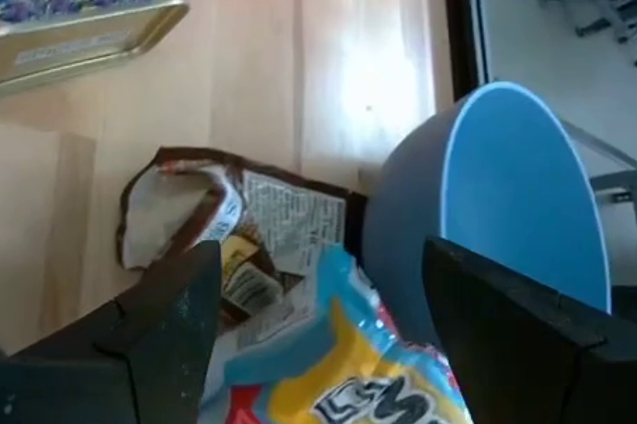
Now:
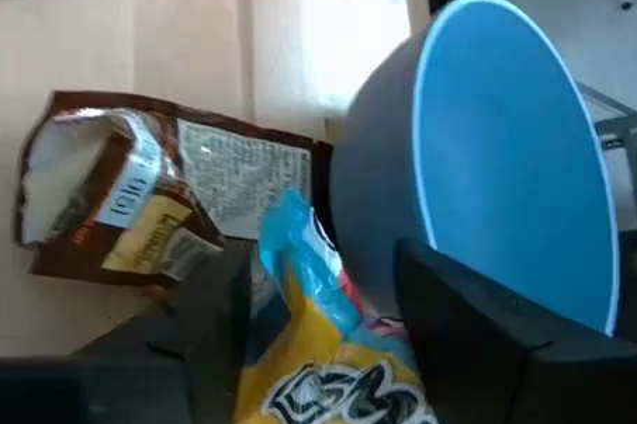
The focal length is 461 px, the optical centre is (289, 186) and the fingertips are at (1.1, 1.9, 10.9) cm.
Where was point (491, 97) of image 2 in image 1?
[507, 171]
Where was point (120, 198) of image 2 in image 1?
[208, 237]
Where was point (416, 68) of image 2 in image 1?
[446, 146]
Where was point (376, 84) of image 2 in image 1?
[409, 152]
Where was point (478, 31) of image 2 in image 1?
[498, 114]
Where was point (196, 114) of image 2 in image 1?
[257, 166]
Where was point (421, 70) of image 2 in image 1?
[449, 148]
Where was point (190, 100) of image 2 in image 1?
[251, 152]
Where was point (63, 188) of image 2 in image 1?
[161, 225]
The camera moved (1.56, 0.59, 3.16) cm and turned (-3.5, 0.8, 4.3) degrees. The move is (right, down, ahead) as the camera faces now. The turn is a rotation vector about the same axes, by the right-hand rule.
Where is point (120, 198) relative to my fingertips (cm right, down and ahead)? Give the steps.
Match in image 1: (208, 237)
Lens distortion: small
With the camera's turn undone = (208, 237) rotated by (3.5, -0.8, -4.3) degrees = (205, 215)
Disparity in x = 205 - 120 = 85 px
Pixels from centre = 205 - 289 = -84 px
Depth = (focal length × move right - pixels from centre × move ahead) / disparity = (461 × 1.56 - (-84) × 3.16) / 85 = (719.16 - (-265.44)) / 85 = 984.6 / 85 = 11.6 cm
Right of the camera = (x - centre x) × depth / focal length = (120 - 289) × 11.6 / 461 = -4.3 cm
Down from the camera = (y - centre y) × depth / focal length = (198 - 186) × 11.6 / 461 = 0.3 cm
From the fingertips = (right, down, depth) - fingertips = (-4.3, 0.3, 11.6) - (1.1, 1.9, 10.9) = (-5.4, -1.6, 0.7) cm
If I closed now, would that point be between the fingertips? no
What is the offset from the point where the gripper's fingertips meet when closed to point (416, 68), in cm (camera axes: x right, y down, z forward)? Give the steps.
Match in image 1: (446, 146)
Lens distortion: small
With the camera's turn undone = (446, 146) rotated by (3.5, -0.8, -4.3) degrees = (436, 106)
Disparity in y = 106 - 68 = 38 px
Pixels from centre = 106 - 186 = -80 px
Depth = (focal length × move down - pixels from centre × move ahead) / disparity = (461 × 0.59 - (-80) × 3.16) / 38 = (271.99 - (-252.8)) / 38 = 524.79 / 38 = 13.8 cm
Right of the camera = (x - centre x) × depth / focal length = (416 - 289) × 13.8 / 461 = 3.8 cm
Down from the camera = (y - centre y) × depth / focal length = (68 - 186) × 13.8 / 461 = -3.5 cm
From the fingertips = (right, down, depth) - fingertips = (3.8, -3.5, 13.8) - (1.1, 1.9, 10.9) = (2.7, -5.4, 2.9) cm
If I closed now, would that point be between the fingertips? no
